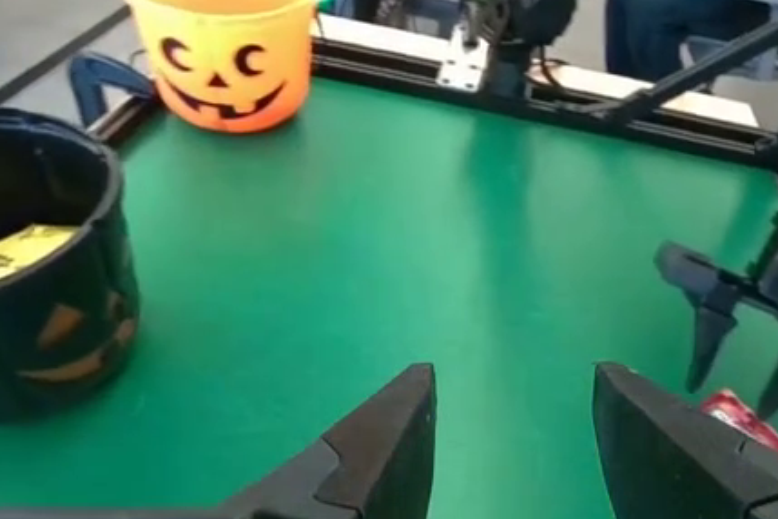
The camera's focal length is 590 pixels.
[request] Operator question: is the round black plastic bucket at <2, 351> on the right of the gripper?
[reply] no
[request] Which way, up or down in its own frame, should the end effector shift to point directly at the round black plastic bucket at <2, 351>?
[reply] down
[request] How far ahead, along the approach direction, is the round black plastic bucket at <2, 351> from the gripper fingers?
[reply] about 0.173 m
